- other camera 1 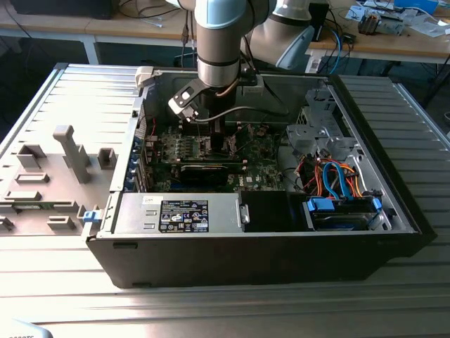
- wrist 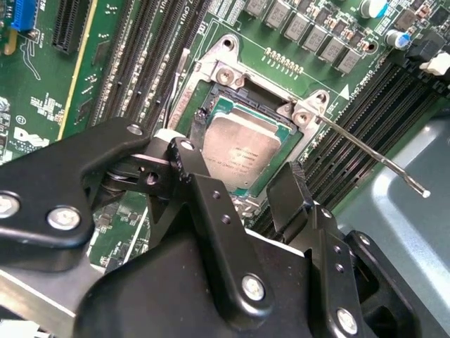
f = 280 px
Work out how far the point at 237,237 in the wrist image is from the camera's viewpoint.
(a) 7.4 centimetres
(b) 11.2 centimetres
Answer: a
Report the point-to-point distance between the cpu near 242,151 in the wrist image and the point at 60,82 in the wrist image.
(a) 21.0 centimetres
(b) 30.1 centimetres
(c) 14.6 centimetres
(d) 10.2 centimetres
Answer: d
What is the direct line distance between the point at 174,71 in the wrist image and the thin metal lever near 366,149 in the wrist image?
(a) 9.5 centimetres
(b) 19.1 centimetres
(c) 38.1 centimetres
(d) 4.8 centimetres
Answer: a
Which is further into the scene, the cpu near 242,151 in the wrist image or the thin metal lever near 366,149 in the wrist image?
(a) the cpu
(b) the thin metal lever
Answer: a
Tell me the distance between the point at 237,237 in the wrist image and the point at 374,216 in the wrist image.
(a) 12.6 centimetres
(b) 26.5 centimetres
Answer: a
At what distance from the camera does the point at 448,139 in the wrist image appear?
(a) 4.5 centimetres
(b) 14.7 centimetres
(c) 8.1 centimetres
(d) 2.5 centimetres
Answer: b
